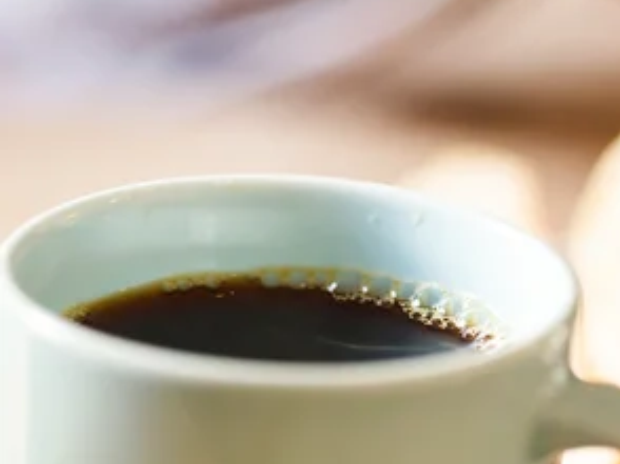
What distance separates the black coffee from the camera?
0.392 meters
